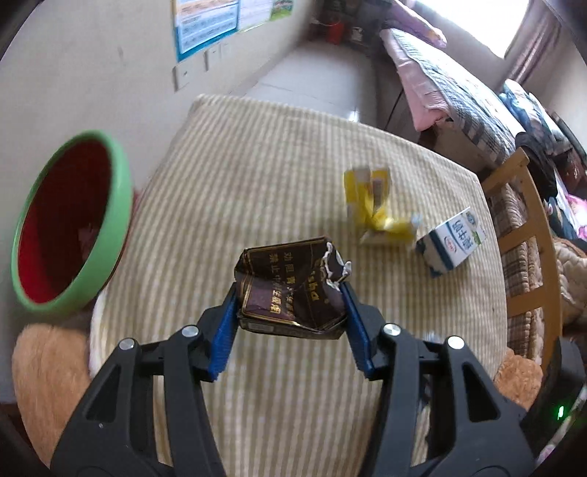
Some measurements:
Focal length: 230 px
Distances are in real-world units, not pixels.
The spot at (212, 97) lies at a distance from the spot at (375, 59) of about 211 cm.
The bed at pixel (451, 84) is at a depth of 52 cm.
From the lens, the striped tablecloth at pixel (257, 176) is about 25 cm away.
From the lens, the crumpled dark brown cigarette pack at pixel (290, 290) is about 10 cm away.
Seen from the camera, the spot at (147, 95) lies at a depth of 43 cm.
